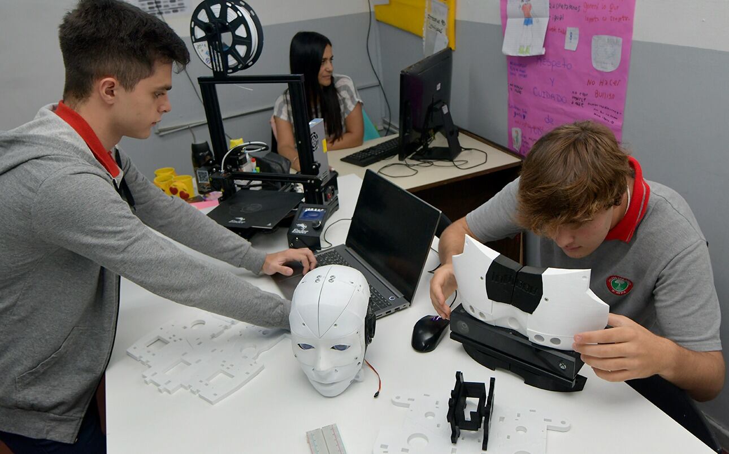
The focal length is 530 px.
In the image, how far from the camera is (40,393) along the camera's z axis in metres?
1.14

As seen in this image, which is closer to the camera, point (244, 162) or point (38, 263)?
point (38, 263)

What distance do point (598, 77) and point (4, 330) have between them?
6.32 ft

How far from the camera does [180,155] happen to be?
328 cm

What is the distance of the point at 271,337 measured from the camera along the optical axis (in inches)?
48.0

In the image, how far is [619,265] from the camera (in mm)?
1205

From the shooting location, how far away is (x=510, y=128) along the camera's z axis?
246 centimetres

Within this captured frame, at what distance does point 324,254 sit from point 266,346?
40 cm

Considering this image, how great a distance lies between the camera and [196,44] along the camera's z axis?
5.13ft

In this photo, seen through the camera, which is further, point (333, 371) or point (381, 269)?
point (381, 269)

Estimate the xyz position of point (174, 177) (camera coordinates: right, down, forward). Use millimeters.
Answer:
(-732, -193, 2053)

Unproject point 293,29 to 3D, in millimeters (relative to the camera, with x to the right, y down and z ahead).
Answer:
(-438, -1220, 3285)

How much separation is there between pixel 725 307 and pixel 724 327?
84 mm

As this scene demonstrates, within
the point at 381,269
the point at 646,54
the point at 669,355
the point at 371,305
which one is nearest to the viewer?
the point at 669,355

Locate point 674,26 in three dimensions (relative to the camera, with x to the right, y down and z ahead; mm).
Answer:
(927, -599, 1592)

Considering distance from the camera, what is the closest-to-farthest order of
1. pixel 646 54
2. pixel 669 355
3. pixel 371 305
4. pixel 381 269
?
pixel 669 355 < pixel 371 305 < pixel 381 269 < pixel 646 54

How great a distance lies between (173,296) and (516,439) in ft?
2.33

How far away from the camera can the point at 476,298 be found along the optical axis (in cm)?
102

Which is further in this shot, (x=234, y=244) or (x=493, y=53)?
(x=493, y=53)

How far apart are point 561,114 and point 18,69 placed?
2.70 meters

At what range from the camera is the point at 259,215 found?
1676 millimetres

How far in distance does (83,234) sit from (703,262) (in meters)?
1.20

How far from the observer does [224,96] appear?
3.24 m
